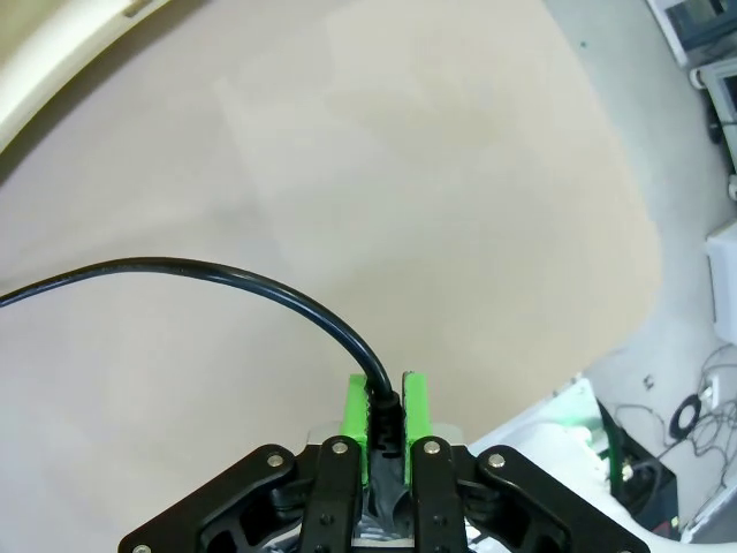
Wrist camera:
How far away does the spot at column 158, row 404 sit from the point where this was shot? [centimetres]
29 centimetres.
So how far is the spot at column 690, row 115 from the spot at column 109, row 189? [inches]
72 inches.
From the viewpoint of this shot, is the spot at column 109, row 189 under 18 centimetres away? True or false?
False.
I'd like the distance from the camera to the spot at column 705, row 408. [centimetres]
143 centimetres.
